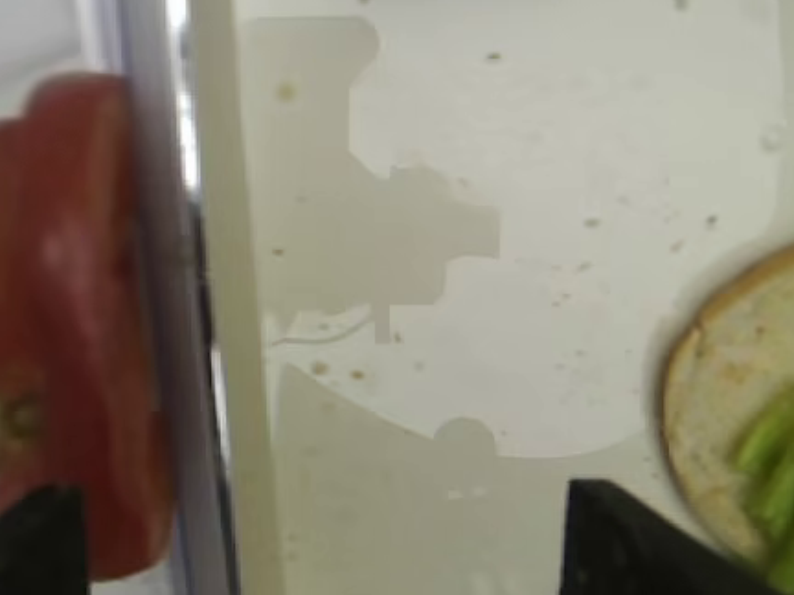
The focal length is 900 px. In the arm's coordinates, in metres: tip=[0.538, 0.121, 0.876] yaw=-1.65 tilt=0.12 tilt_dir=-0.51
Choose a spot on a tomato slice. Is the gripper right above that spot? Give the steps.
Tomato slice: at (78, 199)
Where the gripper would land: (299, 354)
Offset right in the image: about -0.037 m
Offset up in the image: about 0.043 m
Image right, in the arm's axes = (cos(yaw), sin(yaw)) = (cos(-1.65), sin(-1.65)) = (-0.079, -0.997)
Image up, in the arm's axes = (-sin(yaw), cos(yaw)) = (0.997, -0.079)
Move = offset right * image right + offset up * image up = -0.037 * (-0.079, -0.997) + 0.043 * (0.997, -0.079) = (0.046, 0.033) m
Target = tip + move = (0.538, 0.121) + (0.046, 0.033) = (0.584, 0.154) m
Length of the move = sqrt(0.046^2 + 0.033^2) = 0.057 m
Lined up (within 0.02 m)? 0.057 >= 0.02, so no
